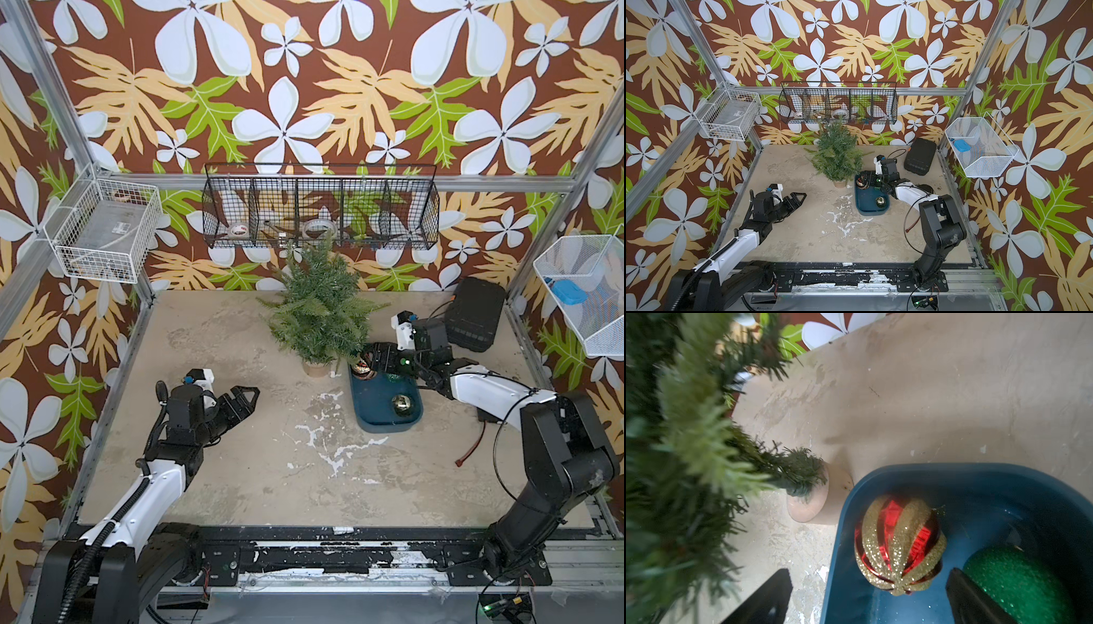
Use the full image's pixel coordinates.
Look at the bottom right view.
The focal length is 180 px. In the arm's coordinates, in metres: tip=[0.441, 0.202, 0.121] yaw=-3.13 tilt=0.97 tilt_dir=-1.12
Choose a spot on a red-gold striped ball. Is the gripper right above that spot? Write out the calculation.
Red-gold striped ball: pixel (898, 547)
Spot straight below the gripper: (893, 574)
Gap right in the picture ≈ 0.005 m
Gap up in the picture ≈ 0.016 m
Picture right, in the arm's axes = (cos(yaw), sin(yaw)) = (cos(-3.13), sin(-3.13)) = (-1.000, -0.012)
Picture up, in the arm's axes = (-sin(yaw), cos(yaw)) = (0.012, -1.000)
Move = gap right × picture right + gap up × picture up = 0.005 × (-1.000, -0.012) + 0.016 × (0.012, -1.000) = (-0.005, -0.016) m
New position = tip + move = (0.441, 0.202) + (-0.005, -0.016) = (0.436, 0.186) m
Length of the move = √((-0.005)² + (-0.016)²) = 0.017 m
Lined up (within 0.02 m)? 0.017 < 0.02, so yes
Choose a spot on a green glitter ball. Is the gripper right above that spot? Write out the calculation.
Green glitter ball: pixel (1017, 587)
Spot straight below the gripper: (893, 574)
Gap right in the picture ≈ 0.067 m
Gap up in the picture ≈ -0.004 m
Picture right, in the arm's axes = (cos(yaw), sin(yaw)) = (cos(-3.13), sin(-3.13)) = (-1.000, -0.012)
Picture up, in the arm's axes = (-sin(yaw), cos(yaw)) = (0.012, -1.000)
Move = gap right × picture right + gap up × picture up = 0.067 × (-1.000, -0.012) + (-0.004) × (0.012, -1.000) = (-0.067, 0.003) m
New position = tip + move = (0.441, 0.202) + (-0.067, 0.003) = (0.374, 0.205) m
Length of the move = √((-0.067)² + 0.003²) = 0.067 m
Lined up (within 0.02 m)? 0.067 ≥ 0.02, so no
